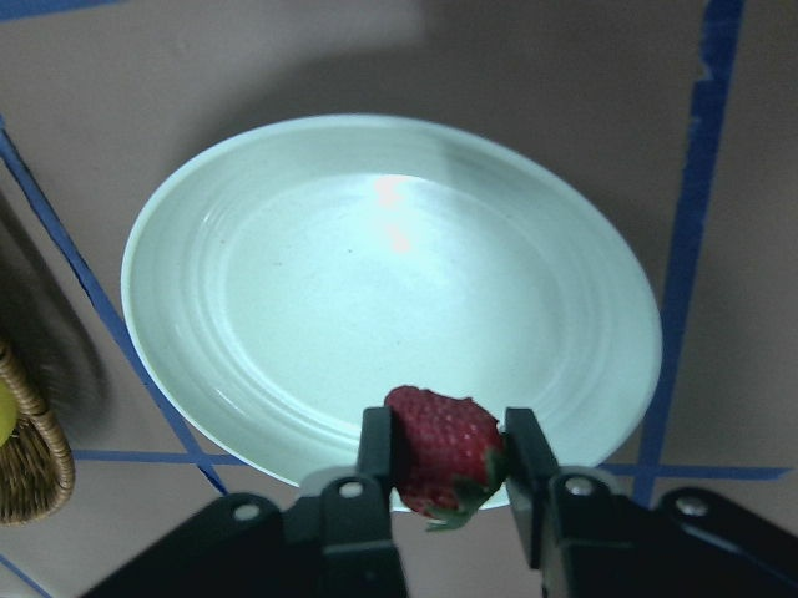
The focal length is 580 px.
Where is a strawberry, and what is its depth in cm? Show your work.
Location: (453, 467)
Edges: (441, 395), (458, 527)
Span in pixels = √((458 - 441)² + (527 - 395)²) = 133 px
Physical span ≈ 3.2 cm
Depth = focal length · physical span / span in pixels = 580 · 3.2 / 133 = 14.0 cm
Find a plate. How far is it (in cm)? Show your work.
Location: (326, 262)
Edges: (124, 311), (645, 278)
Span in pixels = √((645 - 124)² + (311 - 278)²) = 522 px
Physical span ≈ 18.3 cm
Depth = focal length · physical span / span in pixels = 580 · 18.3 / 522 = 20.3 cm
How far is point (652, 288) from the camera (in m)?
0.214
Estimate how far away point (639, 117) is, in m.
0.175
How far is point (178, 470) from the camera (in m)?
0.339
